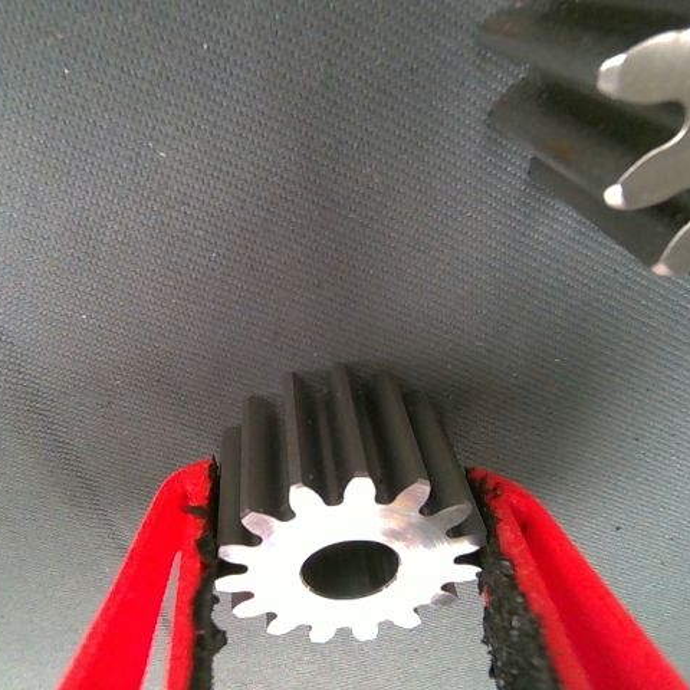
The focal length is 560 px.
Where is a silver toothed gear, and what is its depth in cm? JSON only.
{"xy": [351, 521], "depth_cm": 7.5}
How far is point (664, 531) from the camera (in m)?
0.132
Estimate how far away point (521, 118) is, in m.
0.068
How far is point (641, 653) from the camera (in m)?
0.060
